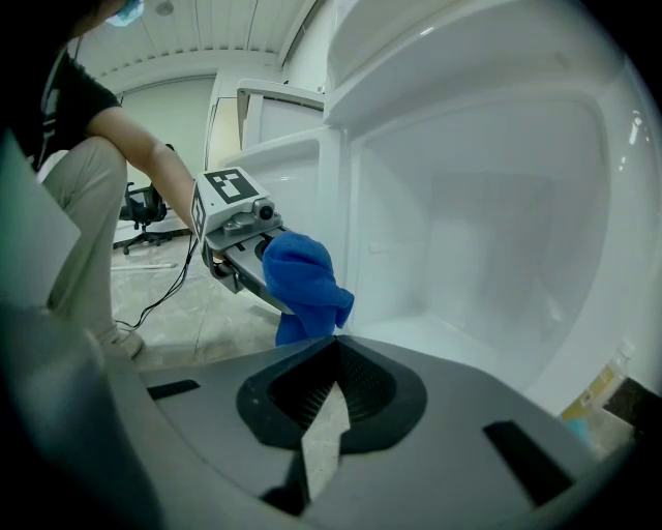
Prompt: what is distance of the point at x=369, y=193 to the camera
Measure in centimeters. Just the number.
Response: 21

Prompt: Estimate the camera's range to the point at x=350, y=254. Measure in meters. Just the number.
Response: 0.23

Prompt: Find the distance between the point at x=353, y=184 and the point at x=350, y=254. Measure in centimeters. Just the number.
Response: 10

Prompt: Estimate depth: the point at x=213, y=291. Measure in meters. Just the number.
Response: 0.49

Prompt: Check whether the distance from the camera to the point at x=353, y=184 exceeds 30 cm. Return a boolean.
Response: False

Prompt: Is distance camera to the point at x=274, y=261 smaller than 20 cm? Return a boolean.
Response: True

